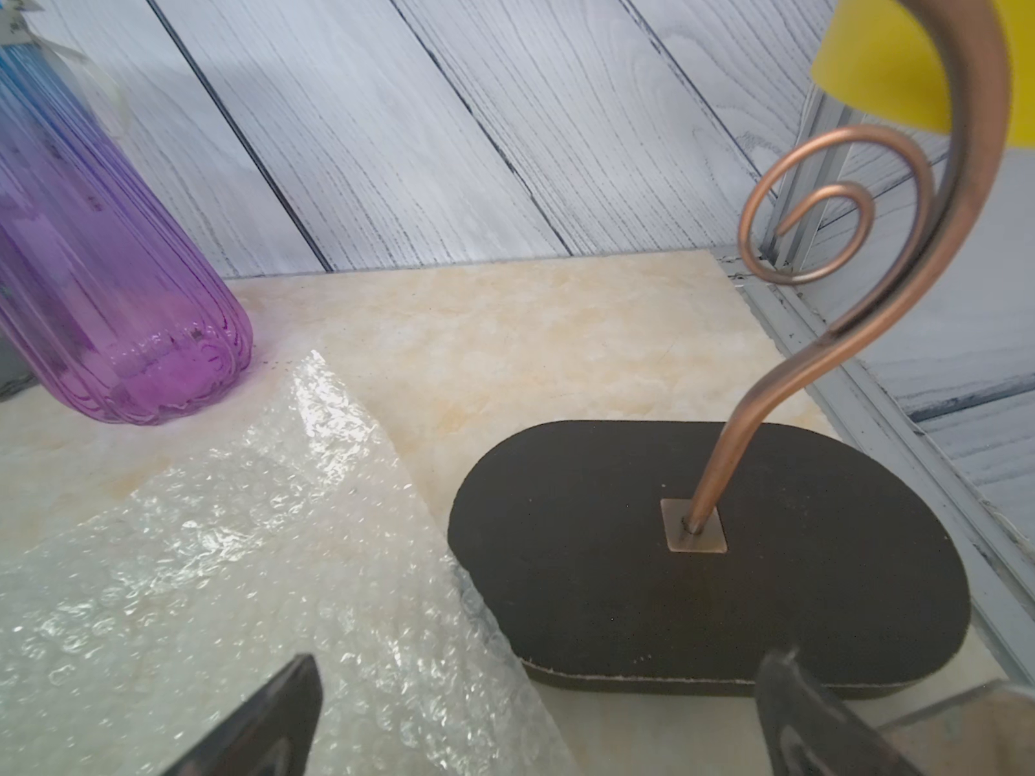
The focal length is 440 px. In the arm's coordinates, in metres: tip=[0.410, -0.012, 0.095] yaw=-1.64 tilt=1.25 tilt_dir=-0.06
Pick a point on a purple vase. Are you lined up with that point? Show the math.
Purple vase: pixel (61, 268)
Going straight down, the gripper lands at: (545, 734)
Error right in the image ≈ -0.238 m
Error up in the image ≈ 0.160 m
Image right, in the arm's axes = (cos(yaw), sin(yaw)) = (cos(-1.64), sin(-1.64)) = (-0.069, -0.998)
Image up, in the arm's axes = (-sin(yaw), cos(yaw)) = (0.998, -0.069)
Move = error right × image right + error up × image up = -0.238 × (-0.069, -0.998) + 0.160 × (0.998, -0.069) = (0.176, 0.226) m
New position = tip + move = (0.410, -0.012) + (0.176, 0.226) = (0.586, 0.214) m
Length of the move = √(0.176² + 0.226²) = 0.286 m
Lined up (within 0.02 m)? 0.286 ≥ 0.02, so no
